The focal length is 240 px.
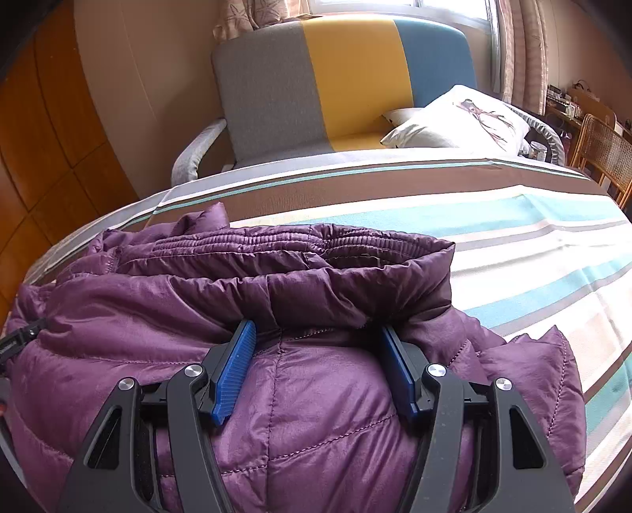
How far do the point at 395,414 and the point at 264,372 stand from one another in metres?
0.056

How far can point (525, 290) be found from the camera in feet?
0.398

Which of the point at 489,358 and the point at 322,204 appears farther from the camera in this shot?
the point at 322,204

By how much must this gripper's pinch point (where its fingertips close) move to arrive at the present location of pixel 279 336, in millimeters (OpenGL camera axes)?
(-18, 2, 18)

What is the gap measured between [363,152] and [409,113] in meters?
0.583

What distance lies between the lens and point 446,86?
67.6 cm

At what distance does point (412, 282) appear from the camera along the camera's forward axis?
0.321 ft

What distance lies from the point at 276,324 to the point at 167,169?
56.48 inches

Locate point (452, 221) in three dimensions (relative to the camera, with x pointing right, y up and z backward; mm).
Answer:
(111, 34, -177)

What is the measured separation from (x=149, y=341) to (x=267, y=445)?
0.078 metres

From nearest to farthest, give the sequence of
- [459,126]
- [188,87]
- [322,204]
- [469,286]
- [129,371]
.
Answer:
[129,371]
[469,286]
[322,204]
[459,126]
[188,87]

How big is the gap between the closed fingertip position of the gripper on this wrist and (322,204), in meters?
0.122

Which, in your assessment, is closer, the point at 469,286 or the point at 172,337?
the point at 172,337

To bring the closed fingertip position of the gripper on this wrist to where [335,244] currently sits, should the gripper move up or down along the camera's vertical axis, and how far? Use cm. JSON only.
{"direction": "up", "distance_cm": 4.5}

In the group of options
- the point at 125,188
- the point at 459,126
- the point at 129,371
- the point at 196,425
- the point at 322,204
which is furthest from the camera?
the point at 125,188

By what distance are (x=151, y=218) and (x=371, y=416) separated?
0.976ft

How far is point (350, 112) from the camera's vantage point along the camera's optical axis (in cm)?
75.2

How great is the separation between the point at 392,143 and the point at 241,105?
564mm

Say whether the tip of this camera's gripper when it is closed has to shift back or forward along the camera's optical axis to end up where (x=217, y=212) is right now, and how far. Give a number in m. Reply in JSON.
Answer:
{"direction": "forward", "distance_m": 0.034}

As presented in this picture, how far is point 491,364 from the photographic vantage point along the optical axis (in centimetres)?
8.7

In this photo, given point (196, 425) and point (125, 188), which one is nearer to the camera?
point (196, 425)

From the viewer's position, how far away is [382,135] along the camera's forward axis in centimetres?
75.4

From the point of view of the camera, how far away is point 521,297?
0.119 metres

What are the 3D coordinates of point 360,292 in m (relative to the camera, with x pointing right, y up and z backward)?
(0.019, -0.013, -0.103)

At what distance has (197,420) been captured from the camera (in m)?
0.051

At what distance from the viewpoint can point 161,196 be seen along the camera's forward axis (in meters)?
0.282

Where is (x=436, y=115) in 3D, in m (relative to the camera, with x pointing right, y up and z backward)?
(0.301, 0.366, -0.476)
